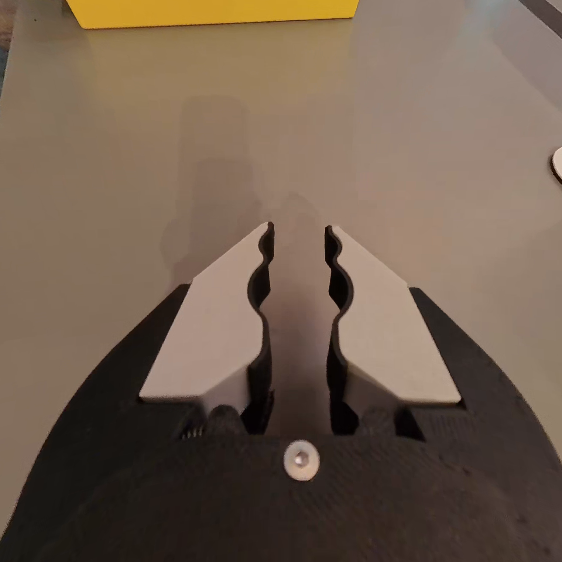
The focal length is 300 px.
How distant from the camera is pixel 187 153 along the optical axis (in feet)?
0.690

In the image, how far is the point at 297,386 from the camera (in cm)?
15.7

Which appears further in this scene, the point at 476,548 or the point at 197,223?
the point at 197,223

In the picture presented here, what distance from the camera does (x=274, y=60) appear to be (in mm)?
259

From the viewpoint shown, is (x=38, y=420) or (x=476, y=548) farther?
(x=38, y=420)

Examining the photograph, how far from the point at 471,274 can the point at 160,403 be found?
19.4 centimetres

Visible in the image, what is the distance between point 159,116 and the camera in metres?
0.222

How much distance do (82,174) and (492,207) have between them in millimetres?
288

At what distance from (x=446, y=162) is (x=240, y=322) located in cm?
22.9

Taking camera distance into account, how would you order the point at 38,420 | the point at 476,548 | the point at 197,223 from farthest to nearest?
the point at 197,223
the point at 38,420
the point at 476,548

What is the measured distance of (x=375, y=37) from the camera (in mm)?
287

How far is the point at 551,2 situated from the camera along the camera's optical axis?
1.155ft

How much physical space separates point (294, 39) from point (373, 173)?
178 millimetres

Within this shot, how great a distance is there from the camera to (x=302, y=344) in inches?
6.48

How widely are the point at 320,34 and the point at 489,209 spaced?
240mm

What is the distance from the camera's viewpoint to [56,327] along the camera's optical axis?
0.161 meters

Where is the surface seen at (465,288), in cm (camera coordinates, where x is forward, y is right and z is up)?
(18.2, 11.8, -0.4)

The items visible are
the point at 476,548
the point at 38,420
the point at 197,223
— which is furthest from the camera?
the point at 197,223

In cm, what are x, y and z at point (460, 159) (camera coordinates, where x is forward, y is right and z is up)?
(22.6, 14.8, 10.1)

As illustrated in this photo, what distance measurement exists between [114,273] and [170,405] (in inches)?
5.19

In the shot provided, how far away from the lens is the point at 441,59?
27.9 centimetres

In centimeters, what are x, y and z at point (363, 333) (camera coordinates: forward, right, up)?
(7.8, 2.2, -1.3)
